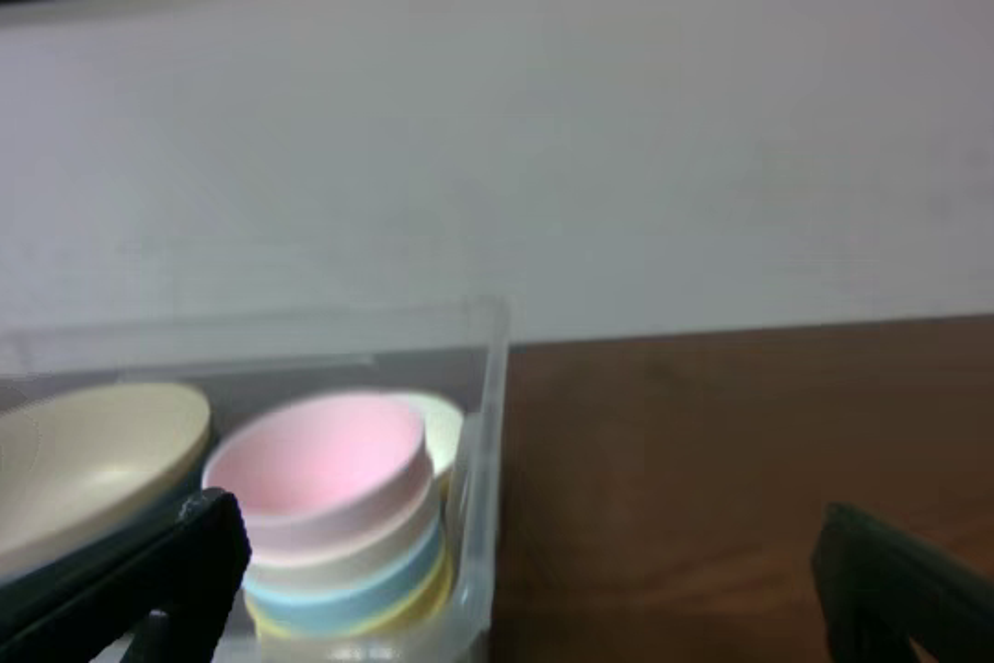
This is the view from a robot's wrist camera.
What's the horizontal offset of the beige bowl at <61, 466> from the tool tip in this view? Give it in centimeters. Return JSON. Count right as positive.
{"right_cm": -29.9}
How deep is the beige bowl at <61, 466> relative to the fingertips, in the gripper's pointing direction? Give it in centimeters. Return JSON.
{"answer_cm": 23.7}
